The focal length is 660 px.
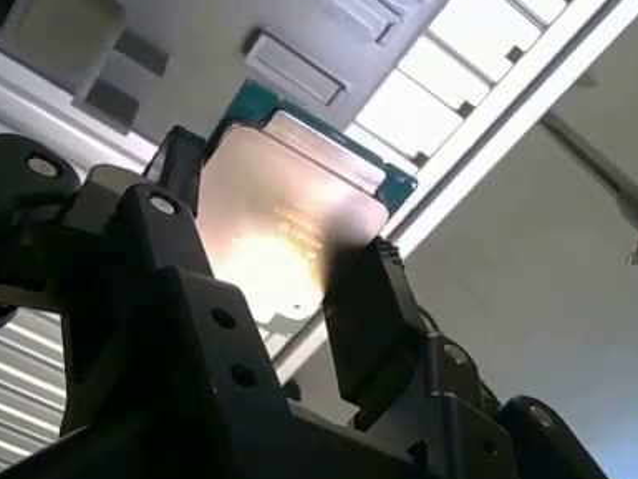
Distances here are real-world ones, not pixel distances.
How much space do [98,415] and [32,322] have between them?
401 mm

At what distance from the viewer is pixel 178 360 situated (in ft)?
0.255

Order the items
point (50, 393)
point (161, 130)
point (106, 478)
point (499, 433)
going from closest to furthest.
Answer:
point (106, 478) → point (499, 433) → point (161, 130) → point (50, 393)

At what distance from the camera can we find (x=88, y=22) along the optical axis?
0.207 meters

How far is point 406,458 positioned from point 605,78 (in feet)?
4.424

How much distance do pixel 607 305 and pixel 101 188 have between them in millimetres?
1660

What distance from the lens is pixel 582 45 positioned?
1.247 feet

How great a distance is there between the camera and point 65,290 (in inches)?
3.99

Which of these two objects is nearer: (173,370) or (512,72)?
(173,370)

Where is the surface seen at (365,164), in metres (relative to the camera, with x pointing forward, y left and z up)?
(0.139, -0.009, 0.016)

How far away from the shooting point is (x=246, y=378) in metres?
0.079

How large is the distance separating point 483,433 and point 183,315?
0.047 m

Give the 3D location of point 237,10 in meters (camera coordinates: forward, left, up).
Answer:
(0.343, 0.043, 0.121)

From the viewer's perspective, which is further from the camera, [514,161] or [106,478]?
[514,161]

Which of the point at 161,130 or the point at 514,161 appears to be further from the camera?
the point at 514,161

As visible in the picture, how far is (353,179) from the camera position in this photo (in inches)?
5.52

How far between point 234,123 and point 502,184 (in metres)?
1.321

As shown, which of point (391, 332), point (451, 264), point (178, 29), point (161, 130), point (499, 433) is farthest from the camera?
point (451, 264)

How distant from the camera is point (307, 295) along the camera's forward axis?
0.509ft

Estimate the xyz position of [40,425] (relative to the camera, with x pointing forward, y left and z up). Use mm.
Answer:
(500, 220, -147)

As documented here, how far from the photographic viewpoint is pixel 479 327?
5.258 ft

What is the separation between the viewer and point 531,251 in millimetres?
1493

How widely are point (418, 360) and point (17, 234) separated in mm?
72
